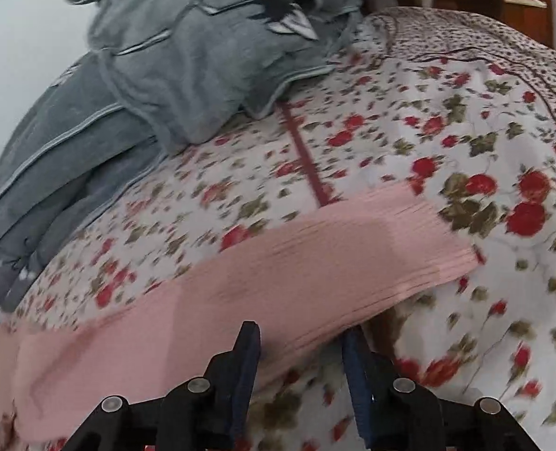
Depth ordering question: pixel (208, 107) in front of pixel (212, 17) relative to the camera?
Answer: no
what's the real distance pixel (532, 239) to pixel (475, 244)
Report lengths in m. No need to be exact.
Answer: I get 0.03 m.
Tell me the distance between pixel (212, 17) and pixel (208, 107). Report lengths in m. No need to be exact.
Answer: Estimated: 0.10 m.
